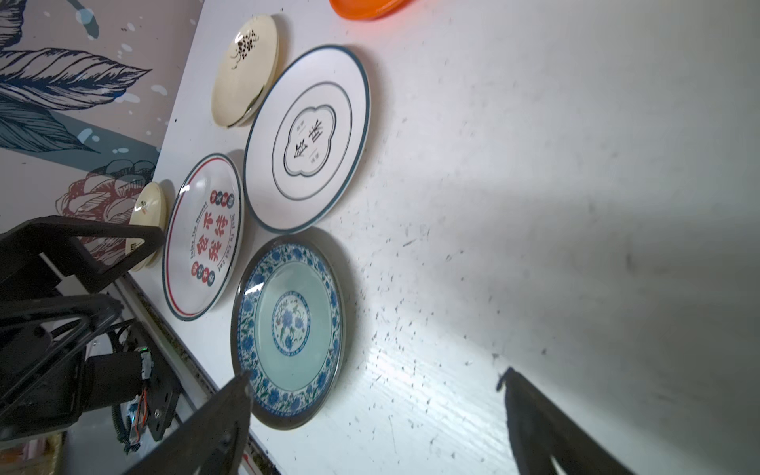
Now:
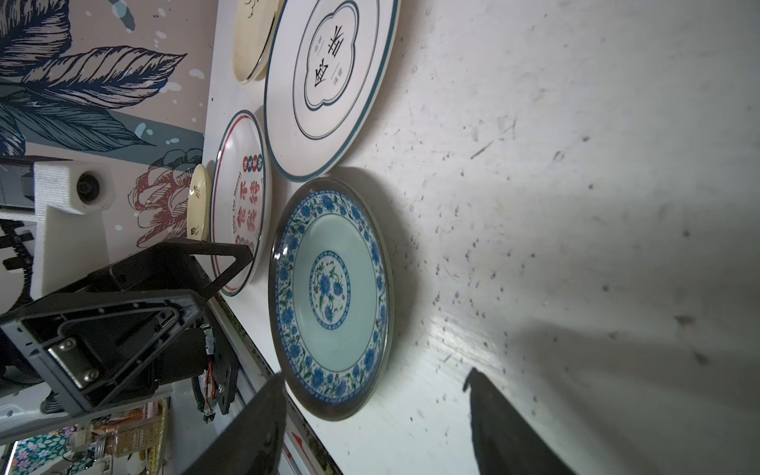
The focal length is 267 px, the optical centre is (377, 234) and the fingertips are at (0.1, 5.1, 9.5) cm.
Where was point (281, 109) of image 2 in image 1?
[260, 165]
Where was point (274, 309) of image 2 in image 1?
[236, 337]
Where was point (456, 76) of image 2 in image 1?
[399, 190]
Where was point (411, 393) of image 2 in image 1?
[351, 404]
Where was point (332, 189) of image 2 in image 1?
[302, 244]
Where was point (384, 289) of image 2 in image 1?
[338, 326]
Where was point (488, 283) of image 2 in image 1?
[407, 328]
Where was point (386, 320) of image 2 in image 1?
[338, 350]
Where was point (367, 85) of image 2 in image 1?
[340, 173]
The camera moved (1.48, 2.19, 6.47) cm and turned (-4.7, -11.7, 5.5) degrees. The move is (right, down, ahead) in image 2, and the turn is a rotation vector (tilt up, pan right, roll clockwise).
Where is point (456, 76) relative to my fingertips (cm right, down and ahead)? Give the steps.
Same point in image 1: (399, 190)
Lens distortion: small
Without the rotation = (399, 190) rotated by (4.7, 11.7, -5.5) degrees = (451, 160)
Shift in y = 160 − 76 = 84 px
Pixels from centre = 160 − 234 = -74 px
Depth = (focal length × move down − pixels from centre × move ahead) ÷ shift = (267 × 2.19 − (-74) × 6.47) ÷ 84 = (584.73 − (-478.78)) ÷ 84 = 1063.51 ÷ 84 = 12.7 cm
Right of the camera ≈ 3.7 cm
Down from the camera ≈ -7.1 cm
Offset = (right, down, depth) − fingertips = (3.7, -7.1, 12.7) − (0.1, 5.1, 9.5) = (3.6, -12.2, 3.2) cm
Would closing now pinch that exact spot? no
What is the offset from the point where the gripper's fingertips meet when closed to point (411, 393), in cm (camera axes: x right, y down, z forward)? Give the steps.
Same point in image 1: (351, 404)
Lens distortion: small, but non-square pixels can throw off triangulation
Depth by eye ≈ 14.4 cm
Right of the camera ≈ 1.8 cm
Down from the camera ≈ 8.0 cm
Offset = (right, down, depth) − fingertips = (1.8, 8.0, 14.4) − (0.1, 5.1, 9.5) = (1.7, 2.9, 4.9) cm
Would closing now pinch that exact spot? no
